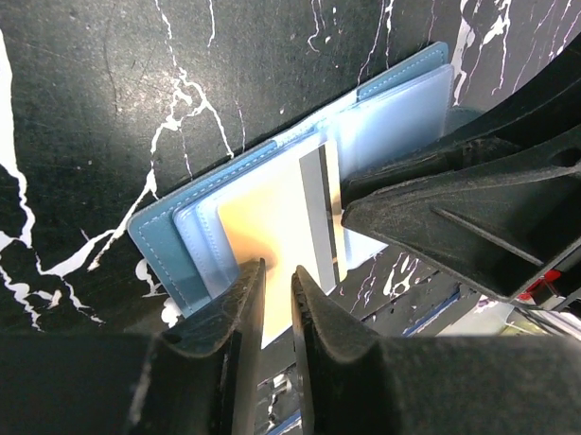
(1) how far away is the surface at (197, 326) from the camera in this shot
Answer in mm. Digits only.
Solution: 81
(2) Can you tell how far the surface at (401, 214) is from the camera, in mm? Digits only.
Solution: 150
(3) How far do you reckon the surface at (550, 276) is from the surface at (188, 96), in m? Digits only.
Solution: 0.158
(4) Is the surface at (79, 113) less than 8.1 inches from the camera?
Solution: yes
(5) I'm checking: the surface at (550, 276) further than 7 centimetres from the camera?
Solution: yes
